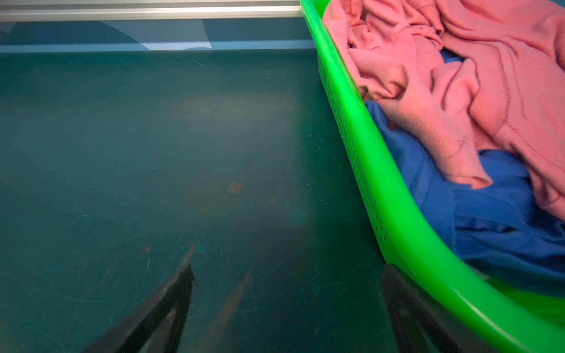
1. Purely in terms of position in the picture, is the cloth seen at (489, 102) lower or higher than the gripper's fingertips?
In the picture, the cloth seen at (489, 102) appears higher than the gripper's fingertips.
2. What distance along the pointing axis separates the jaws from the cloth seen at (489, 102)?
82 millimeters from the fingertips.
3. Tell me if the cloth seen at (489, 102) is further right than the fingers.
yes
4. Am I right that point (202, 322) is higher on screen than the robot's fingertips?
No.
